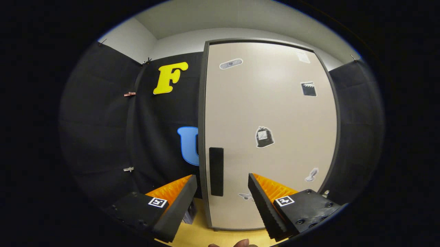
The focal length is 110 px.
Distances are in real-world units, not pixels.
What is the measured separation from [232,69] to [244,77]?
4.2 cm

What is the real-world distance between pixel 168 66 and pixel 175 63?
2.83 inches

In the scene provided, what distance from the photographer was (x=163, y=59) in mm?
757

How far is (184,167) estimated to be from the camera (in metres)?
0.731

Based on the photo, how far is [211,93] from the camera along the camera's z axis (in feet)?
0.863

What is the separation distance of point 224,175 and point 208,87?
0.847ft

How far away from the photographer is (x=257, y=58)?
23.6 centimetres

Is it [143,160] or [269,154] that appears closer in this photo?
[269,154]

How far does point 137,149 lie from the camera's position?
2.209ft

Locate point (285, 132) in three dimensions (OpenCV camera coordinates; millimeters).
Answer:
(141, 11, 227)

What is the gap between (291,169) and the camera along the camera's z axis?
222mm

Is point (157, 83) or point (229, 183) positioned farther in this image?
point (157, 83)

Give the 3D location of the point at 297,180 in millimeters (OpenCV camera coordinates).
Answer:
(197, 156, 216)

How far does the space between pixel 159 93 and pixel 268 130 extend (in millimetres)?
845

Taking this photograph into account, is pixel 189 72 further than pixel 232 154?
Yes

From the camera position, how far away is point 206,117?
0.267m

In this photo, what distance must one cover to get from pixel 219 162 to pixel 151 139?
0.679 m

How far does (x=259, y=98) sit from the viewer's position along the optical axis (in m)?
0.239

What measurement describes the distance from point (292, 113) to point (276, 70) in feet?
0.434

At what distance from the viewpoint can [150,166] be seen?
69.7cm

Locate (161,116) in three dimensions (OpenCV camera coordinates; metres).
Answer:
(-0.449, -0.101, 0.744)
